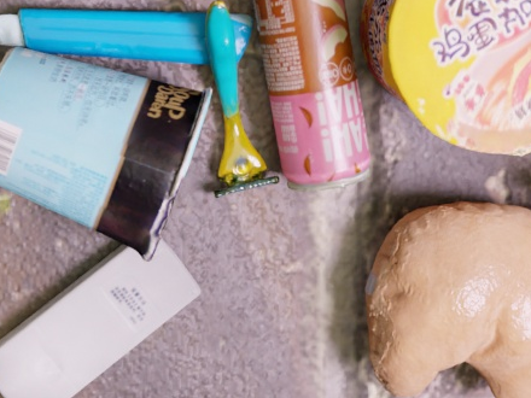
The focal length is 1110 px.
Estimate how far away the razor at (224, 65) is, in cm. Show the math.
Edge pixels: (210, 5), (250, 188)
True size across the line of sight ≈ 11.7 cm
Apparent size = √((250 - 210)² + (188 - 5)²) = 187 px
Distance = focal length × true size / apparent size = 1110 × 11.7 / 187 = 69.4 cm
